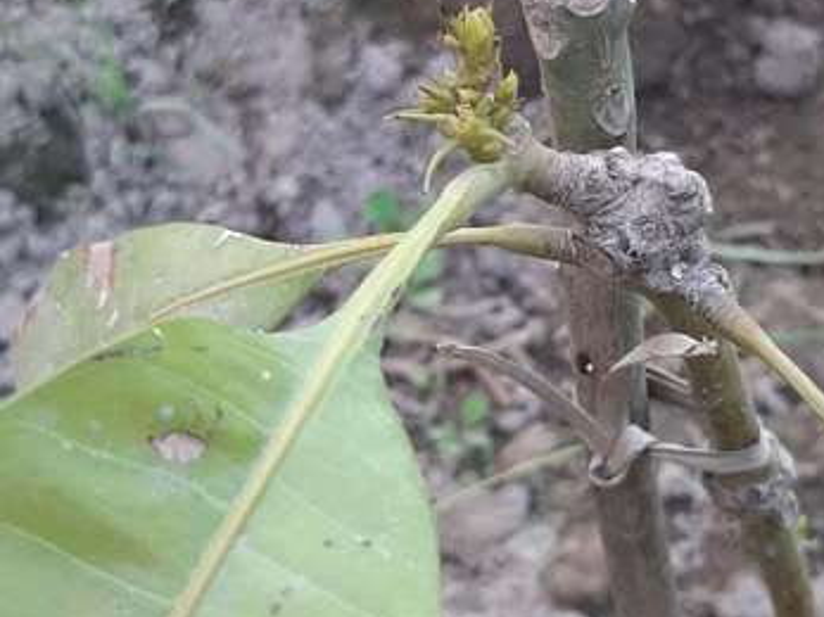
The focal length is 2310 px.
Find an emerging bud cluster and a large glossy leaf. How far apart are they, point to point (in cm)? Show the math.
Emerging bud cluster: pixel (471, 88), depth ~ 31.5 cm
Large glossy leaf: pixel (155, 290), depth ~ 33.3 cm
Offset in the image plane ~ 5.3 cm
Depth offset = 33.3 - 31.5 = 1.8 cm
Distance = sqrt(offset in the image plane**2 + depth offset**2) = sqrt(5.3**2 + 1.8**2) = 5.6 cm
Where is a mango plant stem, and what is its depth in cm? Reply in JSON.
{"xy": [765, 539], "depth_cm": 37.9}
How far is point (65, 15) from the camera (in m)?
0.706
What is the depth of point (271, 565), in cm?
29.1
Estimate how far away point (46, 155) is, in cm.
67.0
